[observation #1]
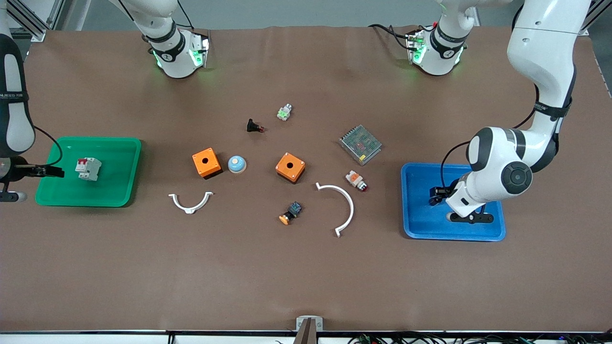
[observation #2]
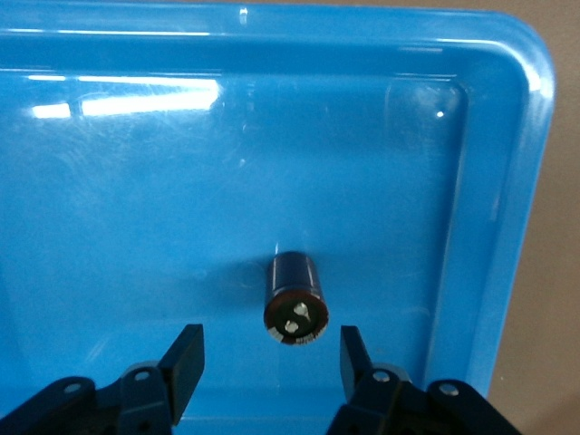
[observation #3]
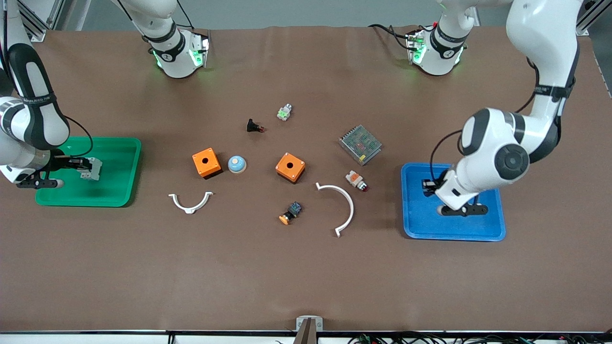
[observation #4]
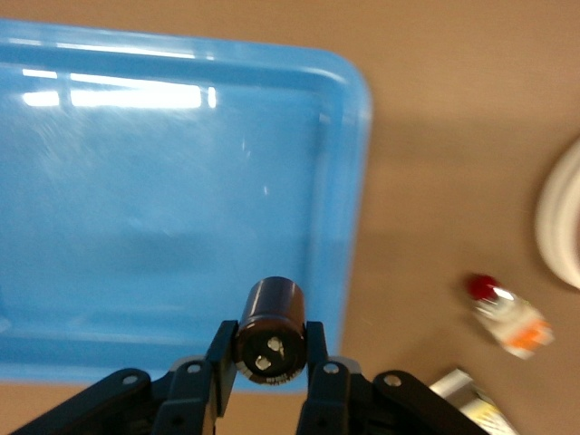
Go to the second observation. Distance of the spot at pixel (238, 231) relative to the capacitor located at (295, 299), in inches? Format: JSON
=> {"estimate_in": 2.3}
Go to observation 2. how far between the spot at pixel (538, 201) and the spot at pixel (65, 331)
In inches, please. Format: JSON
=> {"estimate_in": 11.3}
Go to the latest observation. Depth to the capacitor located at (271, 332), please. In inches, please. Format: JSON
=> {"estimate_in": 5.3}
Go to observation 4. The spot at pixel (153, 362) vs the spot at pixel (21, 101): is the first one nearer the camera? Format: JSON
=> {"estimate": false}
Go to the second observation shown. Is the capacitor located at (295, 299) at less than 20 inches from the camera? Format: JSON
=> {"estimate": true}
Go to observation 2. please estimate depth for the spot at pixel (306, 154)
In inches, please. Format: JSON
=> {"estimate_in": 7.2}
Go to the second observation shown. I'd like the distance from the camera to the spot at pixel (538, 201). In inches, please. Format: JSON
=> {"estimate_in": 7.8}
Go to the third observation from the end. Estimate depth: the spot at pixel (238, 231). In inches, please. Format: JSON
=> {"estimate_in": 7.7}
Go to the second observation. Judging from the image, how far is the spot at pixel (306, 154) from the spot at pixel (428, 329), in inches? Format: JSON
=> {"estimate_in": 5.2}
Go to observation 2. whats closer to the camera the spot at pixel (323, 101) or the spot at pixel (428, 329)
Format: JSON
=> {"estimate": "spot at pixel (323, 101)"}
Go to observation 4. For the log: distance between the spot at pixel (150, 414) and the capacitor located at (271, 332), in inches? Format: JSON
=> {"estimate_in": 1.9}
